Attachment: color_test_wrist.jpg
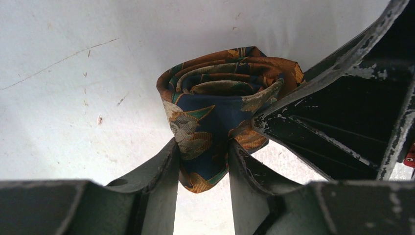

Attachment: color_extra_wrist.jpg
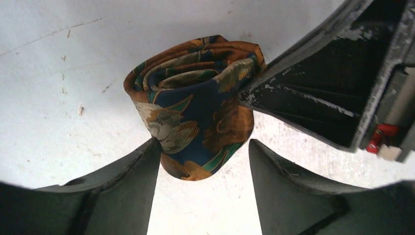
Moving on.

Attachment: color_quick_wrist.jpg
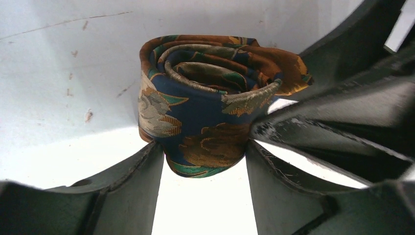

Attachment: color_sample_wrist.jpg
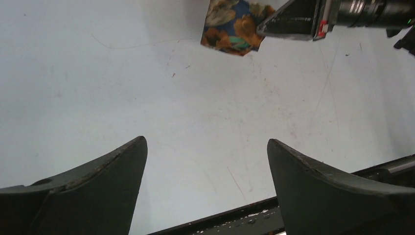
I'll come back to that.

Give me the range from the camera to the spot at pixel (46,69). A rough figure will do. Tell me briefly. Roughly 313 mm from the viewpoint.
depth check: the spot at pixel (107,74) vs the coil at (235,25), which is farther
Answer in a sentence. The spot at pixel (107,74) is more distant.
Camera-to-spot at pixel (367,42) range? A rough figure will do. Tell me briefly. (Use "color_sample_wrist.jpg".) Somewhere near 484 mm.
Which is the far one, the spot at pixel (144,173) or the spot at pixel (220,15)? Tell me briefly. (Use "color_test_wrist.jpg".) The spot at pixel (220,15), I'd say.
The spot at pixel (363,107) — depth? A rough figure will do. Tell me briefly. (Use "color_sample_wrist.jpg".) 463 mm.
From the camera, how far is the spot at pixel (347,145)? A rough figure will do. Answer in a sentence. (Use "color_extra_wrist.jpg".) The camera is 109 mm from the spot at pixel (347,145).
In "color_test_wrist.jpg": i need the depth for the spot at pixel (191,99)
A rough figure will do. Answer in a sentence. Its depth is about 110 mm.
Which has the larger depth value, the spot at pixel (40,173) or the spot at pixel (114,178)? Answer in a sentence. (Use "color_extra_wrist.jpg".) The spot at pixel (40,173) is farther.
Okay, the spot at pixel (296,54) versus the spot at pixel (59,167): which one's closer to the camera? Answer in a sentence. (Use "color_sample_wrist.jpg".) I'd say the spot at pixel (59,167).
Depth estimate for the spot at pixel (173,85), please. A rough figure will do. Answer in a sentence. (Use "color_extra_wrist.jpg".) I'd say 123 mm.
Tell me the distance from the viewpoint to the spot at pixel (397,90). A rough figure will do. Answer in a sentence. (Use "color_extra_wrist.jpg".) I'd say 87 mm.
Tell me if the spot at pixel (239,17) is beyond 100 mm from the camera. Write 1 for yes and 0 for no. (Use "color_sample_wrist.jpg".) 1
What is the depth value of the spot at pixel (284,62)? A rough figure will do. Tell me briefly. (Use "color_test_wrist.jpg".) Close to 159 mm.
